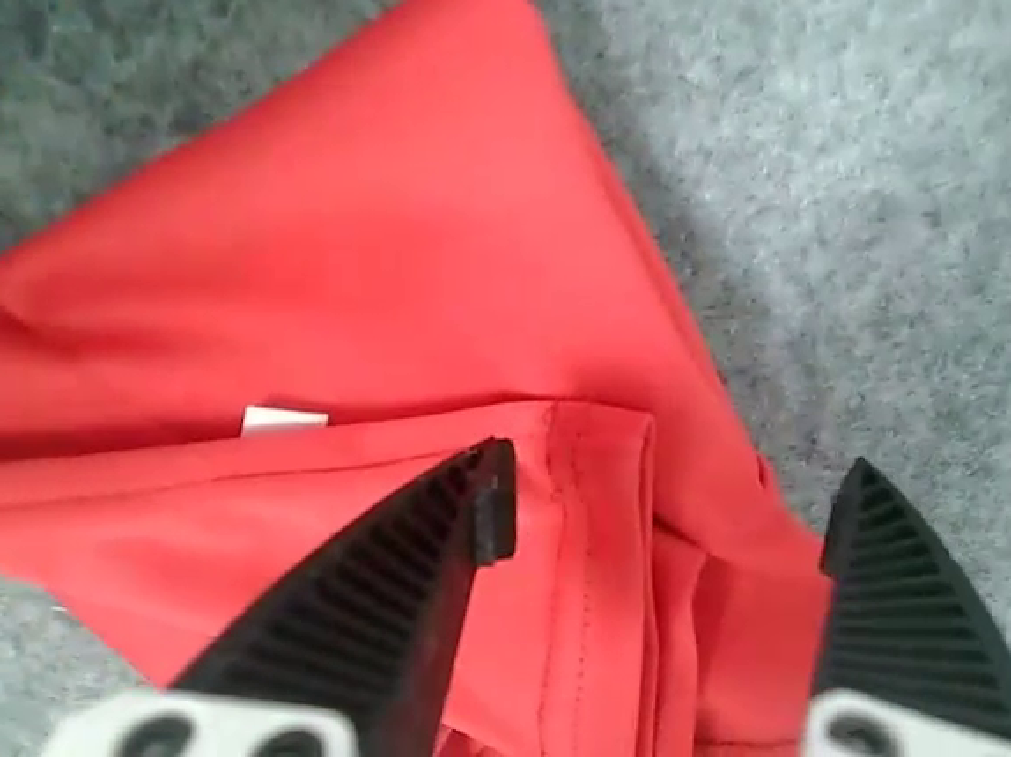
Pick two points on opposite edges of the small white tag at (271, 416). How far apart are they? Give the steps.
True span: about 1.3 cm
Edge pixels: (244, 420), (321, 411)
Span in pixels = sqrt((321 - 244)^2 + (420 - 411)^2) = 78 px
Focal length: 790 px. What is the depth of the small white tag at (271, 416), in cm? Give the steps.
Depth = focal length * true span / span in pixels = 790 * 1.3 / 78 = 13.2 cm
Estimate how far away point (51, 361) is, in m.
0.14
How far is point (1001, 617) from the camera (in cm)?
19.1
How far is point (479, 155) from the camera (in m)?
0.14
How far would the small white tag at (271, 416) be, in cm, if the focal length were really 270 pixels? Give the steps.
Depth = focal length * true span / span in pixels = 270 * 1.3 / 78 = 4.5 cm
